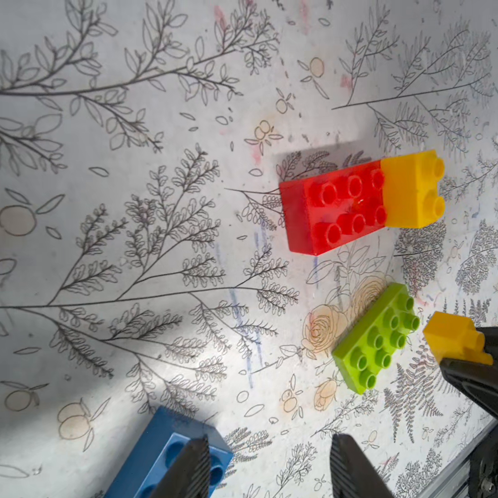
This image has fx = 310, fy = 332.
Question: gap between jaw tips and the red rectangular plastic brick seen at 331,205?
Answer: Around 95 mm

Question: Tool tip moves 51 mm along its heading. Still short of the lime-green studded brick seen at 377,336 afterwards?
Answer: Yes

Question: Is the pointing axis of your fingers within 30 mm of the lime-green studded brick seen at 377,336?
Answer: No

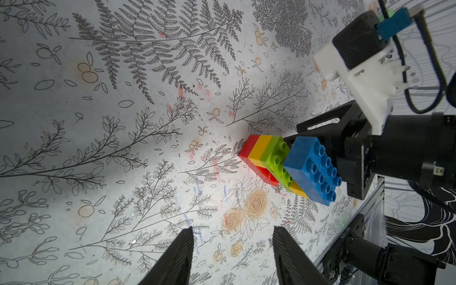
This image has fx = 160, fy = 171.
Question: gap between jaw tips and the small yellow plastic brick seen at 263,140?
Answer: Around 105 mm

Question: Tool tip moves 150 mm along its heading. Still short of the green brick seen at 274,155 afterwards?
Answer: No

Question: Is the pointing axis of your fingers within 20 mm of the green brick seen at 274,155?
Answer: No

